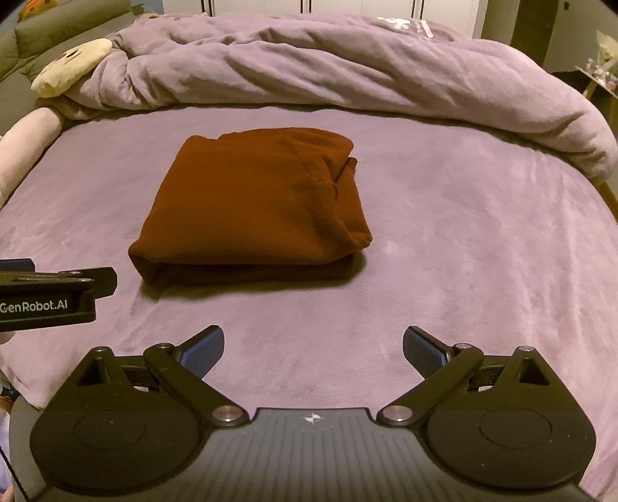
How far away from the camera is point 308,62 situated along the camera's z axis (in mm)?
450

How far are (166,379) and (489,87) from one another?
0.602m

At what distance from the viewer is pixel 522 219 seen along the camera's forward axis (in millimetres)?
322

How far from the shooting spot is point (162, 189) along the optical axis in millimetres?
274

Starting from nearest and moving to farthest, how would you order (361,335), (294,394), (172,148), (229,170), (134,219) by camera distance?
(294,394) → (361,335) → (229,170) → (134,219) → (172,148)

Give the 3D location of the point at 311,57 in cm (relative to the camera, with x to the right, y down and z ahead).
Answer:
(-0.5, -38.5, 44.6)

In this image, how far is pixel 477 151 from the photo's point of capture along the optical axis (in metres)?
0.411

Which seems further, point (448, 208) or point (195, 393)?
point (448, 208)

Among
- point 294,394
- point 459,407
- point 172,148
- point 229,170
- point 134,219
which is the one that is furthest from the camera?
point 172,148

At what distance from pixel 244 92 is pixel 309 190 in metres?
0.371

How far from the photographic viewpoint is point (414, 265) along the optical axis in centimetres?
27.9

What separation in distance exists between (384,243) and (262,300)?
13.9 cm

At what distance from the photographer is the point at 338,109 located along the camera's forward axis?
1.587ft

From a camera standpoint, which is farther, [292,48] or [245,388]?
[292,48]

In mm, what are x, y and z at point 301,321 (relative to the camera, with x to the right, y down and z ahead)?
(-10, 53, 246)

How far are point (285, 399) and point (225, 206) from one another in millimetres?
176

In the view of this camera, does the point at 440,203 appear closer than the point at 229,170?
No

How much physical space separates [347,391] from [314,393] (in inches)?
1.03

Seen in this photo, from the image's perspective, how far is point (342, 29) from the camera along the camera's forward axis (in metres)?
0.430

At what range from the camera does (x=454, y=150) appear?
1.345ft

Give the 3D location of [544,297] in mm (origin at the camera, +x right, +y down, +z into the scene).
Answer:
(262, 42, 248)

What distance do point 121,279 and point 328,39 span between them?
0.547 metres

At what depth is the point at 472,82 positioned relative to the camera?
391 millimetres
